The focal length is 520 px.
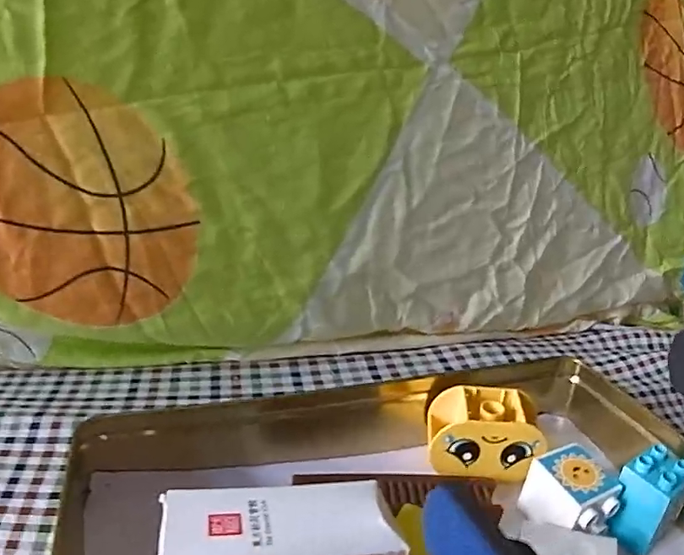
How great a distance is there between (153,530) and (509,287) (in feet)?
1.042

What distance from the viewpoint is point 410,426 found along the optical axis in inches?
10.74

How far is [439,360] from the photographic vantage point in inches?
15.29

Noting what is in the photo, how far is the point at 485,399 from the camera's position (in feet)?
0.870

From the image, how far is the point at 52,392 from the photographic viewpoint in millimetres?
307

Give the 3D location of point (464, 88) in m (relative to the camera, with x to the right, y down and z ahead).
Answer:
(0.091, -0.132, 0.342)

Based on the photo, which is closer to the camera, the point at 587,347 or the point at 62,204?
the point at 62,204

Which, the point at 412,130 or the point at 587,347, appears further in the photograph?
the point at 587,347

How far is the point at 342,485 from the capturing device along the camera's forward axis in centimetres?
17.4

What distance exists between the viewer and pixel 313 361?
0.378 metres

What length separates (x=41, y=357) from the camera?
0.323 meters

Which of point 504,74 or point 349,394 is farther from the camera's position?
point 504,74

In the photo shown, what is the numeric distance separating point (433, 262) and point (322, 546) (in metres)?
0.259

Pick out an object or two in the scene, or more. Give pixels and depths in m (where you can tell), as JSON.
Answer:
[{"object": "gold tray", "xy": [67, 522]}, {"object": "white box", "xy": [278, 543], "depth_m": 0.143}, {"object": "sun block", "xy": [569, 484], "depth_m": 0.207}, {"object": "yellow face block", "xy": [485, 433], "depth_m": 0.239}, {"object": "blue block", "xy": [654, 497]}]

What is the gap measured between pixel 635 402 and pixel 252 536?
0.739 ft

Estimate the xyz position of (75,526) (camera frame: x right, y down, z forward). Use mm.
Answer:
(-102, 100, 168)

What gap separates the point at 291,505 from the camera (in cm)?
16.1

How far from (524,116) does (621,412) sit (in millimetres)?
220
